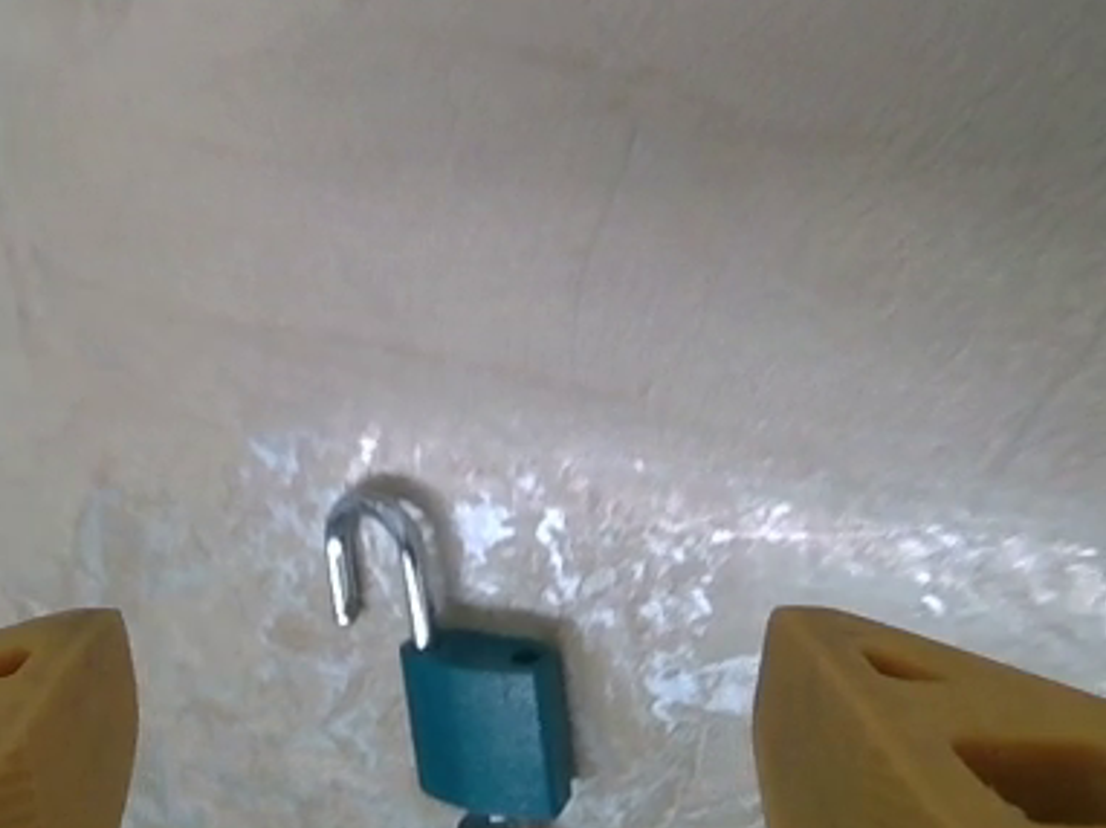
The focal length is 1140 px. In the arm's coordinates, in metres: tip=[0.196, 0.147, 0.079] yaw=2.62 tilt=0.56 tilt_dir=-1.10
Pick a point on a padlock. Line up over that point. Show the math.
Padlock: at (487, 693)
Going straight down, the gripper lands at: (693, 418)
Gap right in the image ~ -0.027 m
Gap up in the image ~ -0.045 m
Image right, in the arm's axes = (cos(yaw), sin(yaw)) = (cos(2.62), sin(2.62)) = (-0.867, 0.498)
Image up, in the arm's axes = (-sin(yaw), cos(yaw)) = (-0.498, -0.867)
Move = gap right * image right + gap up * image up = -0.027 * (-0.867, 0.498) + (-0.045) * (-0.498, -0.867) = (0.046, 0.026) m
Target = tip + move = (0.196, 0.147) + (0.046, 0.026) = (0.242, 0.173) m
Length of the move = sqrt(0.046**2 + 0.026**2) = 0.053 m
Lined up already (within 0.02 m)? 0.053 >= 0.02, so no
